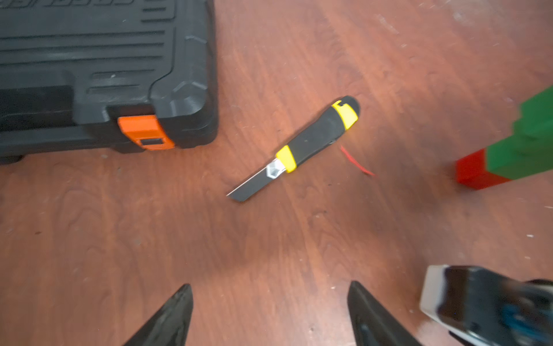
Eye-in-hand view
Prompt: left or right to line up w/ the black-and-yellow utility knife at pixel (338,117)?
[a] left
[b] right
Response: b

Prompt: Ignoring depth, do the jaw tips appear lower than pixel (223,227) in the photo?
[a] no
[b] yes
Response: b

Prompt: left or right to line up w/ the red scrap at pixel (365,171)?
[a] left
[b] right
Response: b

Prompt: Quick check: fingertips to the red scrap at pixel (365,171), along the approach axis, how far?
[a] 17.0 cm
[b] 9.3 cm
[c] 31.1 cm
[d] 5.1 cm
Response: a

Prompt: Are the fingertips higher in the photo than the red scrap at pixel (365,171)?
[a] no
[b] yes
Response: a

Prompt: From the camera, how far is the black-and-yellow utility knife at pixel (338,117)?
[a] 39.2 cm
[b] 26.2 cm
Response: b

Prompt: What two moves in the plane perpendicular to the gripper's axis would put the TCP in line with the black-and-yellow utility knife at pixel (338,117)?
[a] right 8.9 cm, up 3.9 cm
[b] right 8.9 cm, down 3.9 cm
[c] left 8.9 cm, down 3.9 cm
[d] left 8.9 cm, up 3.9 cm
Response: a

